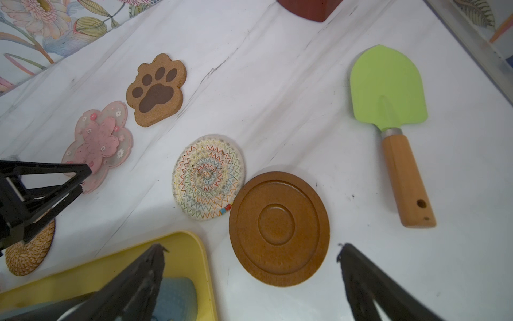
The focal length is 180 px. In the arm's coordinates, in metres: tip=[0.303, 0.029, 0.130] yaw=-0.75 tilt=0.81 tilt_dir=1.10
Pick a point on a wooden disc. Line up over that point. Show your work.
Wooden disc: at (278, 216)
Going straight down, the gripper lands at: (276, 231)
Error right in the image ≈ 0.003 m
Error up in the image ≈ 0.014 m
Image right, in the arm's axes = (cos(yaw), sin(yaw)) = (cos(-0.75), sin(-0.75)) = (0.732, -0.682)
Image up, in the arm's axes = (-sin(yaw), cos(yaw)) = (0.682, 0.732)
Move = error right × image right + error up × image up = 0.003 × (0.732, -0.682) + 0.014 × (0.682, 0.732) = (0.012, 0.008) m
Goal = tip + move = (0.303, 0.029) + (0.012, 0.008) = (0.315, 0.037) m
Distance to move = √(0.012² + 0.008²) = 0.014 m
Already lined up (within 0.02 m)? 0.014 < 0.02, so yes
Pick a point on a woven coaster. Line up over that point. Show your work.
Woven coaster: at (209, 171)
Going straight down, the gripper lands at: (276, 231)
Error right in the image ≈ -0.085 m
Error up in the image ≈ 0.068 m
Image right, in the arm's axes = (cos(yaw), sin(yaw)) = (cos(-0.75), sin(-0.75)) = (0.732, -0.682)
Image up, in the arm's axes = (-sin(yaw), cos(yaw)) = (0.682, 0.732)
Move = error right × image right + error up × image up = -0.085 × (0.732, -0.682) + 0.068 × (0.682, 0.732) = (-0.016, 0.108) m
Goal = tip + move = (0.303, 0.029) + (-0.016, 0.108) = (0.287, 0.137) m
Distance to move = √((-0.016)² + 0.108²) = 0.109 m
Already lined up (within 0.02 m)? 0.109 ≥ 0.02, so no
